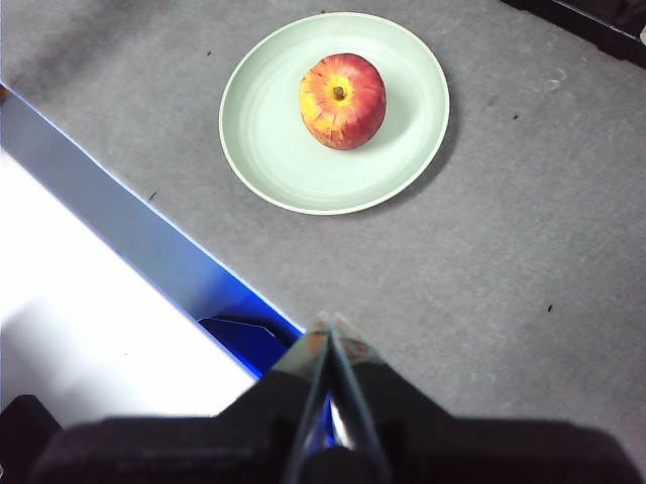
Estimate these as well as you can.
Straight-line distance, the apple at pixel column 341, row 95 to the green plate at pixel column 306, row 176 (cm)? Just the number.
Answer: 8.1
is the apple thinner than 10 centimetres across
Return a boolean.
Answer: true
